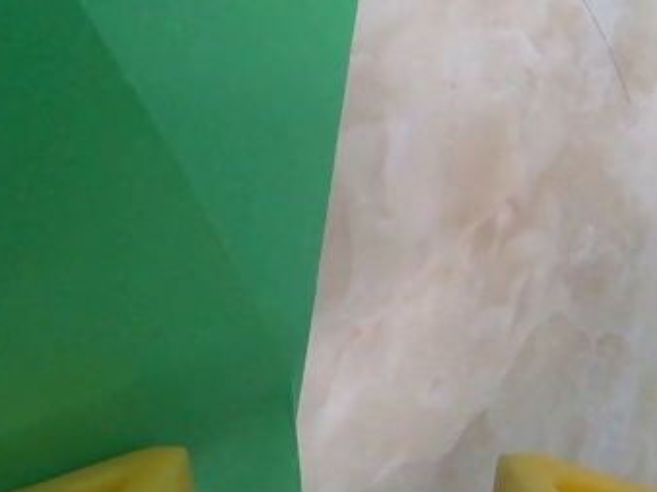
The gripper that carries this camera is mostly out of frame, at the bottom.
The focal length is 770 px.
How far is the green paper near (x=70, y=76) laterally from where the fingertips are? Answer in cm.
2.9 left
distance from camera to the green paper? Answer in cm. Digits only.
7.9
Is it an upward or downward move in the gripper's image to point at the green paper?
up
